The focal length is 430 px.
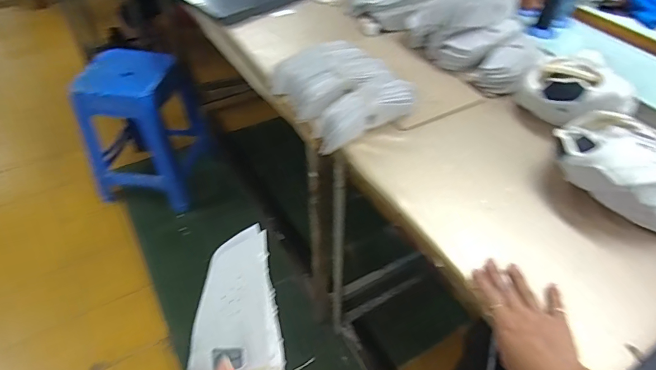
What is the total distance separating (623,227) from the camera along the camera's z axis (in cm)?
59.8

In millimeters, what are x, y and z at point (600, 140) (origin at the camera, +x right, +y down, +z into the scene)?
(378, -61, 581)

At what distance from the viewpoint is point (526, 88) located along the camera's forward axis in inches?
29.79

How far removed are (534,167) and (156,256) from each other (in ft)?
4.170

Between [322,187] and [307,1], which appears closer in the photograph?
[322,187]

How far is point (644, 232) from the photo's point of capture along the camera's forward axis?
587mm

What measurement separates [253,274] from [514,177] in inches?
18.81

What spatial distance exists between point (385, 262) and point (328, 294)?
27.3 cm

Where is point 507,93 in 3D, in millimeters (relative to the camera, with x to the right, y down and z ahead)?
(345, -176, 807)

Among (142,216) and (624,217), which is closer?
(624,217)

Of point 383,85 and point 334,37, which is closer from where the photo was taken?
point 383,85

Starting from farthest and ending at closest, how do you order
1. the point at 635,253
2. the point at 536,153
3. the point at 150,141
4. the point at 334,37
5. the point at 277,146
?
the point at 277,146, the point at 150,141, the point at 334,37, the point at 536,153, the point at 635,253

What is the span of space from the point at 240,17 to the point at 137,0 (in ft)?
3.709

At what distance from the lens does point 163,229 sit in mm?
1527

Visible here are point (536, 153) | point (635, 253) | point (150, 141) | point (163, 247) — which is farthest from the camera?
point (163, 247)

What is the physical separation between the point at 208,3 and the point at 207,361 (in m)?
0.961

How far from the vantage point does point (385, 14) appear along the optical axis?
37.58 inches

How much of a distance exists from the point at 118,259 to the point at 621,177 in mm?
1463

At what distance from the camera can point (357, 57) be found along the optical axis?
79.9 cm

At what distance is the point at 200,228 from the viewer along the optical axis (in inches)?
60.71

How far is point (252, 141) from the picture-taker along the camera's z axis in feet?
5.877

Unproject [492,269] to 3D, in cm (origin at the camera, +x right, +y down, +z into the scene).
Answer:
(21.0, 10.7, 54.0)

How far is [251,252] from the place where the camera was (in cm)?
34.1
